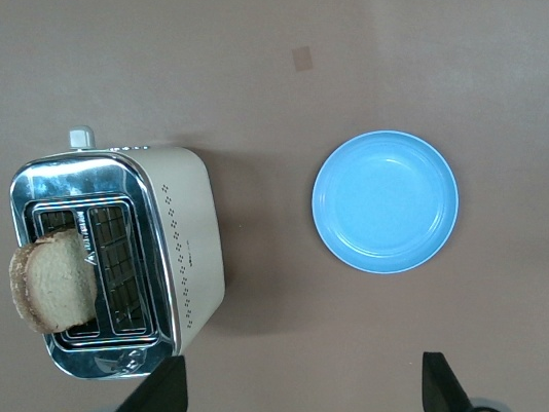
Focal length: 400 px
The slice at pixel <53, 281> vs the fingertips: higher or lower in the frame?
The slice at pixel <53, 281> is higher in the frame.

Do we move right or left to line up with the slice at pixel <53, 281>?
The answer is left.

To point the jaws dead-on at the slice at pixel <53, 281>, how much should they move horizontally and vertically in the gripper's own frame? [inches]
Move the gripper 10.5 inches to the left and 1.1 inches down.

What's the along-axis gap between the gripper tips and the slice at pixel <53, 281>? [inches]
8.9 inches in the pointing direction.

